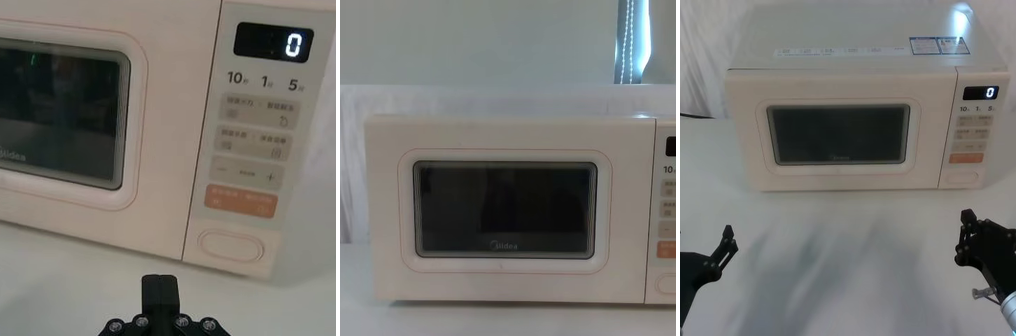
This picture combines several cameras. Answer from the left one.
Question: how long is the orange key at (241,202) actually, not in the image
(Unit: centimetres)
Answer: I'd put the orange key at (241,202) at 5.7 centimetres.

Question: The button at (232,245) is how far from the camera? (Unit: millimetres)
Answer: That's 330 millimetres.

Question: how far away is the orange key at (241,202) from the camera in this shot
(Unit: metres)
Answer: Looks like 0.314 metres.

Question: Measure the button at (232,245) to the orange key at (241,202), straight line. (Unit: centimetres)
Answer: My estimate is 4.3 centimetres.

